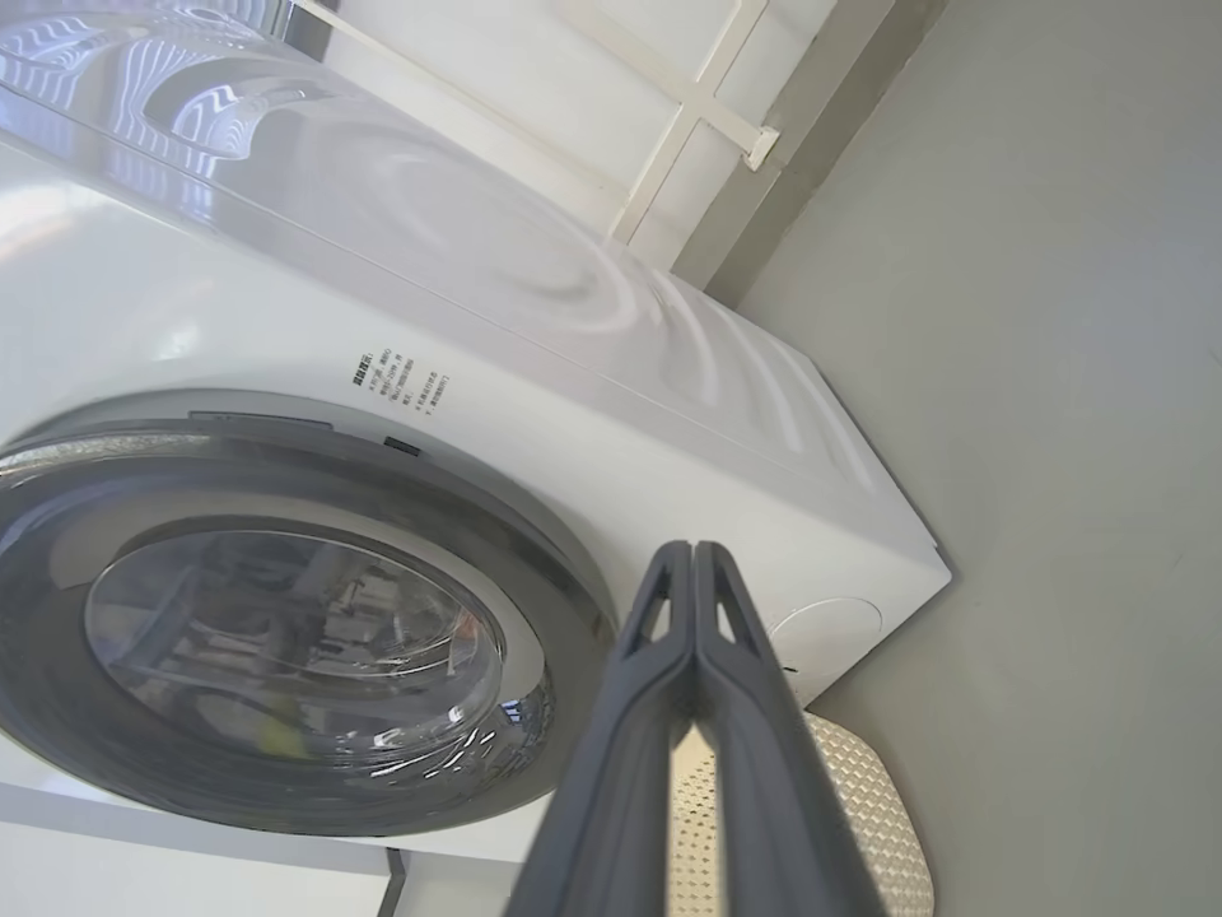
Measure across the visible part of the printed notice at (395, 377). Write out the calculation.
True span ≈ 4.8 cm
Edges: (357, 361), (442, 397)
Apparent span = √((442 − 357)² + (397 − 361)²) = 92 px
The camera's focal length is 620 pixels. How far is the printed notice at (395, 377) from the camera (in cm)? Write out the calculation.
Depth = focal length × true span / apparent span = 620 × 4.8 / 92 = 32.3 cm
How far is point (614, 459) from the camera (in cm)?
38.6
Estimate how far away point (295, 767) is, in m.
0.543
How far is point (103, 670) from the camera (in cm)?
43.3
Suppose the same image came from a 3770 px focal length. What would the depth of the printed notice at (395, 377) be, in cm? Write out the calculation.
Depth = focal length × true span / apparent span = 3770 × 4.8 / 92 = 196.7 cm
